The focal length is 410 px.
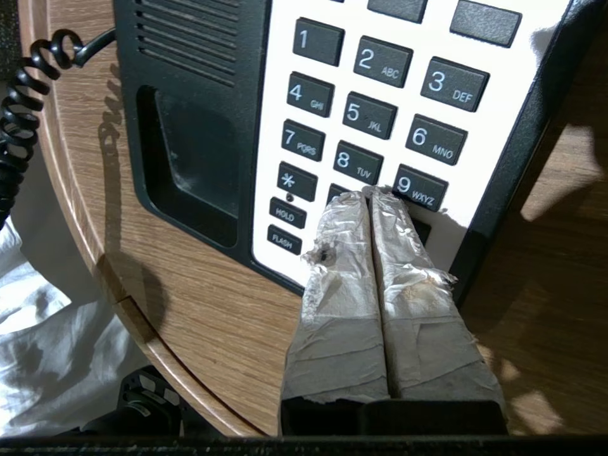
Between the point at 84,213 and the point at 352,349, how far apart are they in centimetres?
24.0

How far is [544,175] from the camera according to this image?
0.124 m

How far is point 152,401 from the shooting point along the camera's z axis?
538 millimetres

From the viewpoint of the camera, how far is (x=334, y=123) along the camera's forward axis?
4.72 inches

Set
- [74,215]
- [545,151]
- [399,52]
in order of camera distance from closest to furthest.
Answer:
[399,52] < [545,151] < [74,215]

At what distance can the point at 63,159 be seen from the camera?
256 mm

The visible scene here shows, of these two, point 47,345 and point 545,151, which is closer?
point 545,151

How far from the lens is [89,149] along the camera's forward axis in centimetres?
24.2

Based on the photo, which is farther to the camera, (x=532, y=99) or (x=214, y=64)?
(x=214, y=64)

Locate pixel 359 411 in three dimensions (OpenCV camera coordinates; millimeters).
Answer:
(9, 30, 66)

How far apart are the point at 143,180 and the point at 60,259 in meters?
0.470

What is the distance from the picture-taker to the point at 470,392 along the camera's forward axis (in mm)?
70

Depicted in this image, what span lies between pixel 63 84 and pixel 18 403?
527 millimetres

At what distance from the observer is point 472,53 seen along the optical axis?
94 mm

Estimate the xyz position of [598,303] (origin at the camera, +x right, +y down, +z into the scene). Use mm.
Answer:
(98, 25, 128)

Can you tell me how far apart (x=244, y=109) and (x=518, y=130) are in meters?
0.081

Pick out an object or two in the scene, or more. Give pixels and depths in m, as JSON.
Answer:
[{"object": "keys", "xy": [361, 102], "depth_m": 0.112}]

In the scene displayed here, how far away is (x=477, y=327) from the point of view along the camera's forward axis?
154 millimetres
